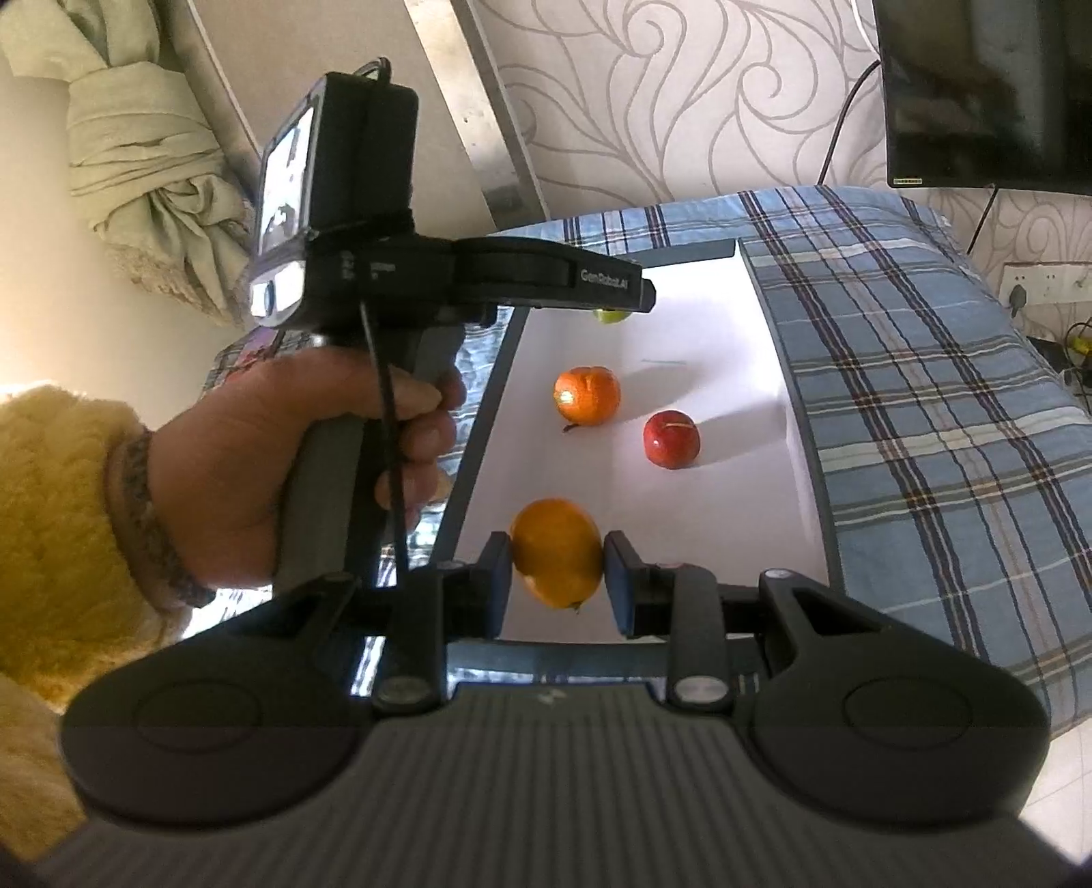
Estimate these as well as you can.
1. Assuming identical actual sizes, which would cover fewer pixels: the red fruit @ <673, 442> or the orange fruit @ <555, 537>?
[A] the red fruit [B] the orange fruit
[A]
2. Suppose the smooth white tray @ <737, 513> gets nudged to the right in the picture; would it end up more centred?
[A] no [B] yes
[A]
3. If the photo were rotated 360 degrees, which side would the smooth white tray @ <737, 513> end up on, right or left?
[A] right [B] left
[A]
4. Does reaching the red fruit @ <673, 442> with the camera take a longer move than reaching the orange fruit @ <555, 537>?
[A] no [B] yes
[B]
